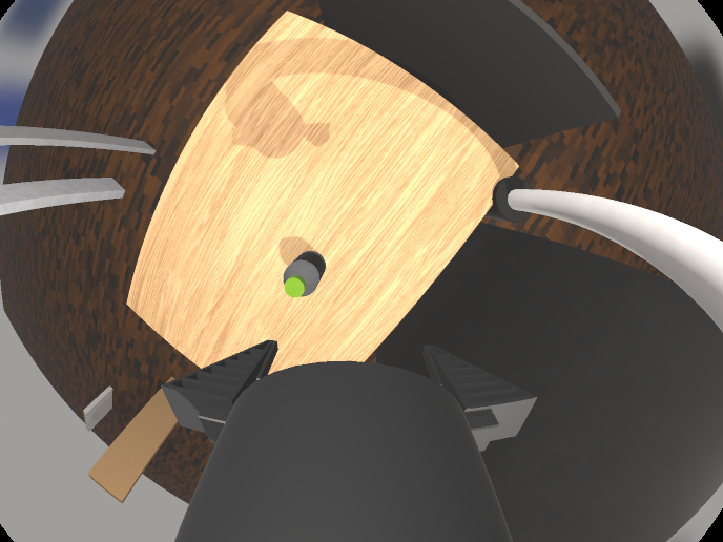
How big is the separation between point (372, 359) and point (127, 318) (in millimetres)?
1858

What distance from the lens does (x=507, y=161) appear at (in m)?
0.448

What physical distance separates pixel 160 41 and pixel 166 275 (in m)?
1.878

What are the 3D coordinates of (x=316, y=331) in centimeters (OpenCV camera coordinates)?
(-9.1, 12.3, 54.0)

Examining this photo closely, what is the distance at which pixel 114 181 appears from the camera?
4.016ft

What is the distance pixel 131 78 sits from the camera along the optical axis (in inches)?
41.29

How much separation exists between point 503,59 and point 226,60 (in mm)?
1524

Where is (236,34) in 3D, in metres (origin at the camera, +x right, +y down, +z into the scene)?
(-0.717, -1.387, 1.035)

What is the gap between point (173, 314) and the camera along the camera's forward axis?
53.6cm

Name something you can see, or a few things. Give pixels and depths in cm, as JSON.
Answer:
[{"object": "bottle", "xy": [304, 274], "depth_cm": 39.4}]

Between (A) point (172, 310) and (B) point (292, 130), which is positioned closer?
(B) point (292, 130)

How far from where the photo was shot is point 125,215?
51.60 inches

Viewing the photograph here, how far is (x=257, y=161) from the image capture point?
452 mm

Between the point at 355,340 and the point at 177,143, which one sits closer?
the point at 355,340

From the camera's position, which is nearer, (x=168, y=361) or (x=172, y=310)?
(x=172, y=310)

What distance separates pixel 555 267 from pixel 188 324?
939mm

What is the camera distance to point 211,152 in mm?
445

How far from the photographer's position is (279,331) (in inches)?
21.31
